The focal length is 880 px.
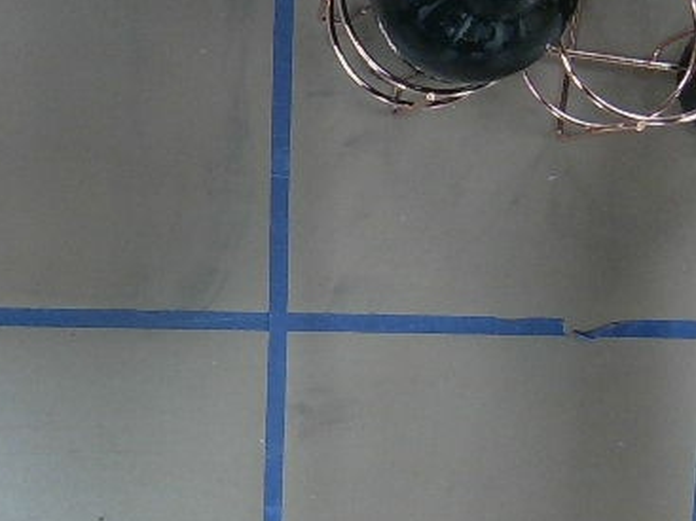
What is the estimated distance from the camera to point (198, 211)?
0.455 m

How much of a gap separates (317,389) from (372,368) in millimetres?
32

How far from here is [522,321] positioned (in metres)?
0.473

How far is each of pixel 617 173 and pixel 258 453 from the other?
0.795ft

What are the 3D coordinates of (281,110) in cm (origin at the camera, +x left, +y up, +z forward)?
(3.4, 7.8, 45.4)

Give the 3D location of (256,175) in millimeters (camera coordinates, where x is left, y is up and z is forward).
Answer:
(47, 44, 456)

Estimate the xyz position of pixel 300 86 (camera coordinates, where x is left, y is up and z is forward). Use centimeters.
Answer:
(2.5, 9.0, 45.4)

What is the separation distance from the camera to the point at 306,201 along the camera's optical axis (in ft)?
1.507

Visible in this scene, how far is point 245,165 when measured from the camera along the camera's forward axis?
455 millimetres

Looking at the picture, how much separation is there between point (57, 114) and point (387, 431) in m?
0.240

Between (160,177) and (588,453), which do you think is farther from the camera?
(588,453)

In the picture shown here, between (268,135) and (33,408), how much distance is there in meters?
0.191

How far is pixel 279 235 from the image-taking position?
460 mm

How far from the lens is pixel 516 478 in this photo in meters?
0.480

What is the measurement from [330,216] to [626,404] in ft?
0.627

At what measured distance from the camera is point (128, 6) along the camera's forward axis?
1.457 ft

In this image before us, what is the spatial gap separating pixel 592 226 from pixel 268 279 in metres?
0.175

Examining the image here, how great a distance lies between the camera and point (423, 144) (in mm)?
461

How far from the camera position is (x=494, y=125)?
1.521 feet
